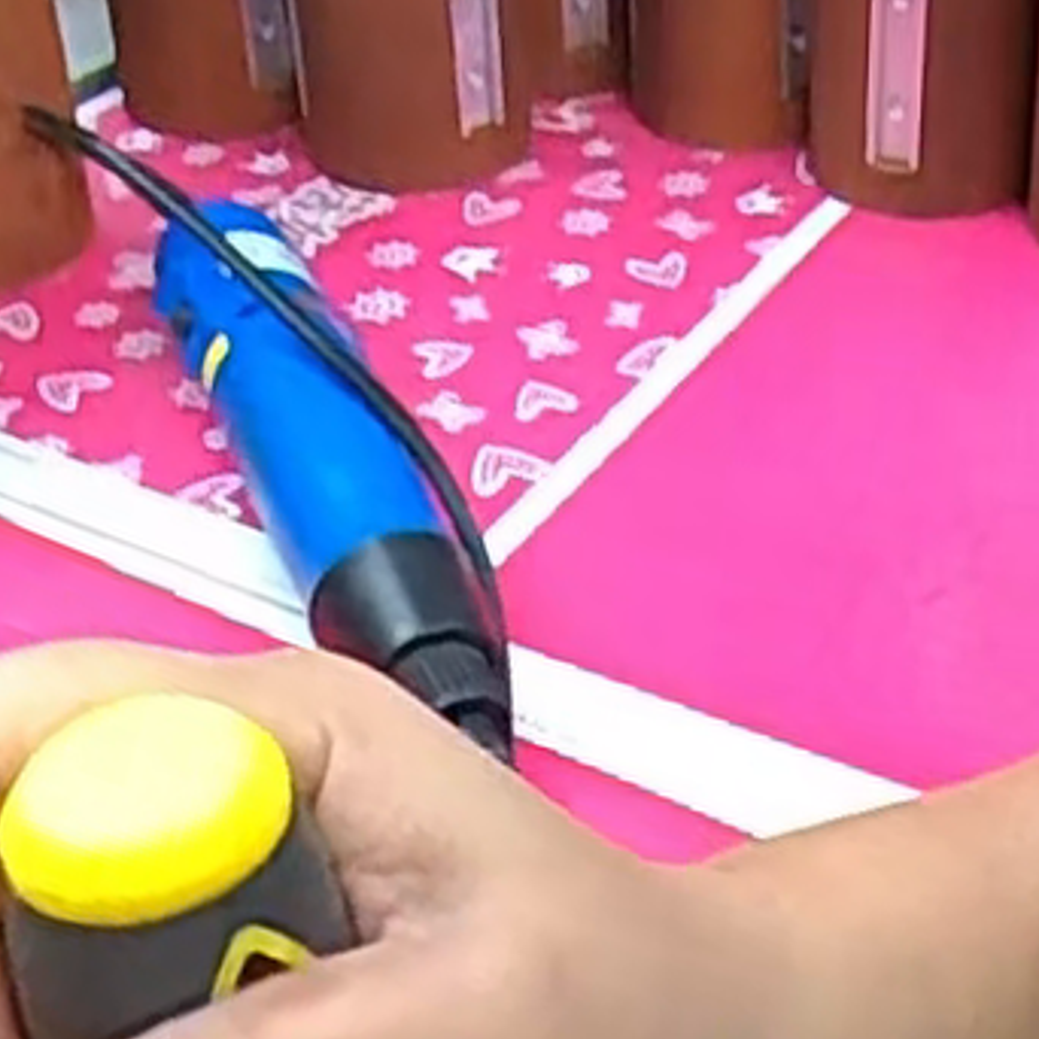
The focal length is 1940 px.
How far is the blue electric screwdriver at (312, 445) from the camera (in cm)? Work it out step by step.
Edges: (234, 200), (507, 763)
Actual size across the view ≈ 16.1 cm
Size in pixels = √((507 − 234)² + (763 − 200)²) = 626 px
Depth = focal length × actual size ÷ size in pixels = 1940 × 16.1 ÷ 626 = 49.9 cm
